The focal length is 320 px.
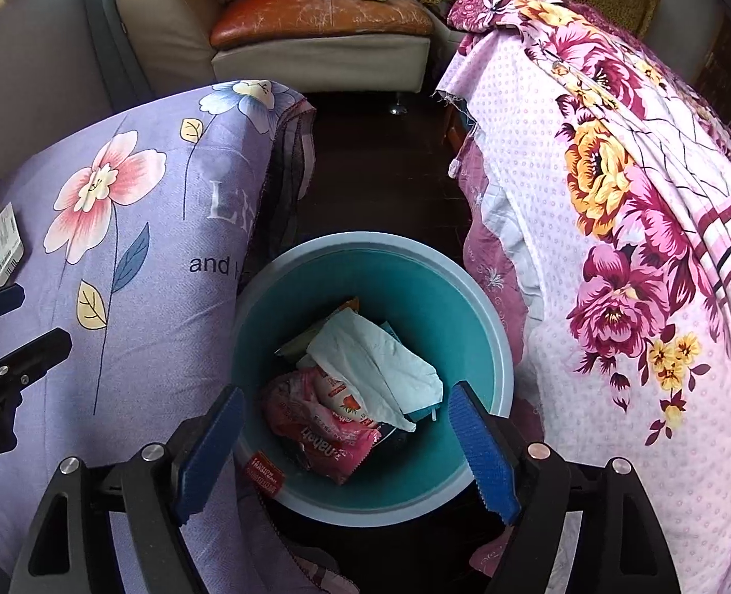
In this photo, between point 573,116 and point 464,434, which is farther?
point 573,116

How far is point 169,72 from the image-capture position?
0.636 meters

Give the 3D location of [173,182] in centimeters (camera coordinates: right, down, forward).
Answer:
(-16.3, -10.0, 22.4)

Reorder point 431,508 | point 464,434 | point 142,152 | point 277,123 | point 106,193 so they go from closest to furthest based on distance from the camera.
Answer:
point 464,434 < point 431,508 < point 106,193 < point 142,152 < point 277,123

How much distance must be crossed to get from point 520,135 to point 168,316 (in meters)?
0.425

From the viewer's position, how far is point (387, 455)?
1.077ft

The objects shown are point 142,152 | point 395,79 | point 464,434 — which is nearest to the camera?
point 464,434

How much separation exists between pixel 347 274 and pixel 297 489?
0.200m

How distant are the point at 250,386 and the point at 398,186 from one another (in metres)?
0.760

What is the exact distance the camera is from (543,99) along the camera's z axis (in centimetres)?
28.4

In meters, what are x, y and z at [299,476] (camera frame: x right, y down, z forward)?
(-0.055, 0.155, 0.239)

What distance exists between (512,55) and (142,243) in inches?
19.31

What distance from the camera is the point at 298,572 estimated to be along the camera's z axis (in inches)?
7.61

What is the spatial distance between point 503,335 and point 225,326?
0.212 m

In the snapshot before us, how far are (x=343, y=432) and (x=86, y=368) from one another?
0.722ft

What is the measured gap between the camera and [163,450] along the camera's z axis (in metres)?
0.064

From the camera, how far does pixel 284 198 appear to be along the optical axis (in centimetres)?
50.3

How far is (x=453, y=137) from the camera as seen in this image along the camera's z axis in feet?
2.306

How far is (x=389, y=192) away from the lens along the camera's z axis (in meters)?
0.870

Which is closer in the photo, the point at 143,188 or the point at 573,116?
the point at 143,188

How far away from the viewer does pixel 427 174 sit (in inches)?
35.50

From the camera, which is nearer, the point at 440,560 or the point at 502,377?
the point at 502,377

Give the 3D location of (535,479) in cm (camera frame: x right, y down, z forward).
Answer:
(4.3, 4.5, 6.1)
